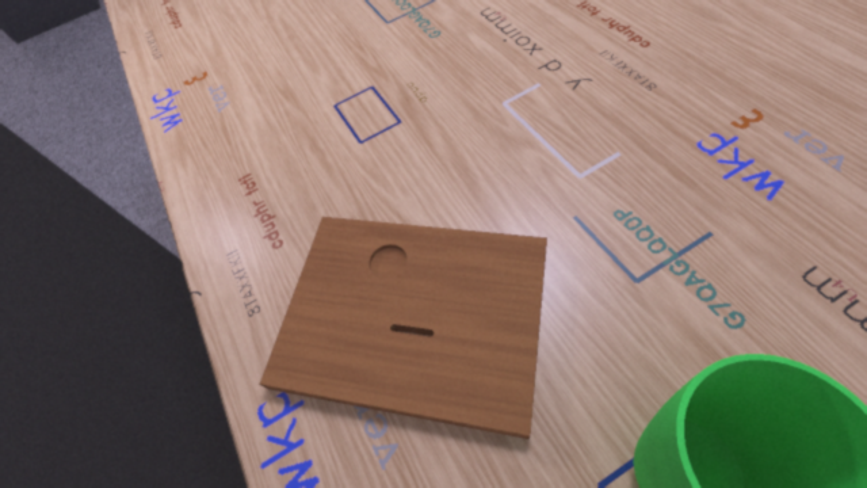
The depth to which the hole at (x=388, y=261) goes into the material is 4 mm.
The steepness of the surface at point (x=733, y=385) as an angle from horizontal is 86°.
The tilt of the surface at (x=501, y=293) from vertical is 90°.
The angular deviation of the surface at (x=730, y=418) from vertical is 6°.
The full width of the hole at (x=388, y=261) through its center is 25 mm.
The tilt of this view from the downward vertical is 31°.
